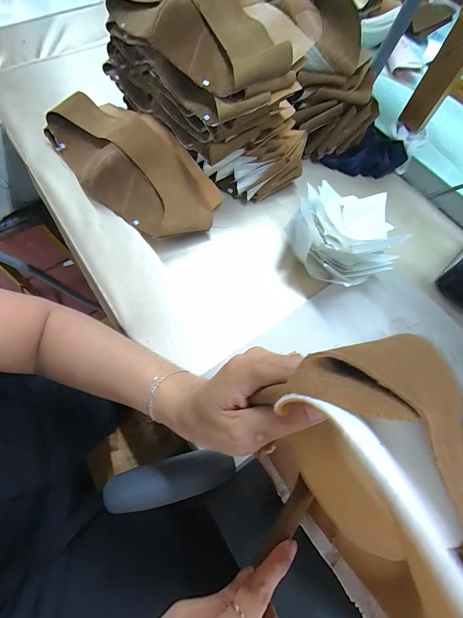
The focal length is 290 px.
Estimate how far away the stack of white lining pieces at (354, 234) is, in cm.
39.6
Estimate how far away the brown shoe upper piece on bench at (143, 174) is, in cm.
45.0
